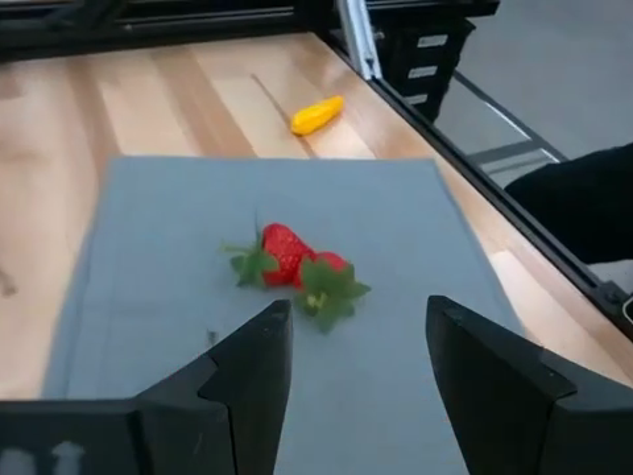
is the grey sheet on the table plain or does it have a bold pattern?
mostly plain, no bold pattern
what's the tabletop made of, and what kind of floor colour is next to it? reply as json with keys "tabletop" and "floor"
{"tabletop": "wood", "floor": "grey"}
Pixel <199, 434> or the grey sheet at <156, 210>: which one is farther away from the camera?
The grey sheet at <156, 210>.
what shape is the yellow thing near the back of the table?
small and elongated, with rounded ends
